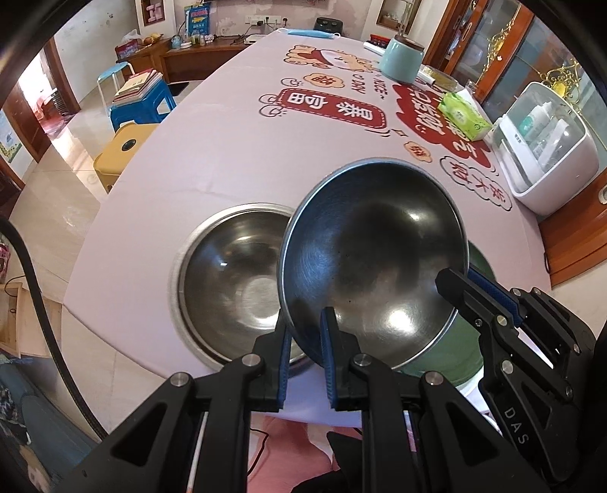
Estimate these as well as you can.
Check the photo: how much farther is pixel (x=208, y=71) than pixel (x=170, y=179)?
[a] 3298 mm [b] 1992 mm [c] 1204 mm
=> [c]
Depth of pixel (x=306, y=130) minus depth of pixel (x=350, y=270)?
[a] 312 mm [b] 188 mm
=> [b]
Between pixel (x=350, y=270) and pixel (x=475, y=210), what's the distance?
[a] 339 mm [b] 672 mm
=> [a]
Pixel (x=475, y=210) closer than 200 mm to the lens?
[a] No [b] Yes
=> [a]
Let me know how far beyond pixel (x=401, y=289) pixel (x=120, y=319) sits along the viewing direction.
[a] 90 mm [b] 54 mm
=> [b]
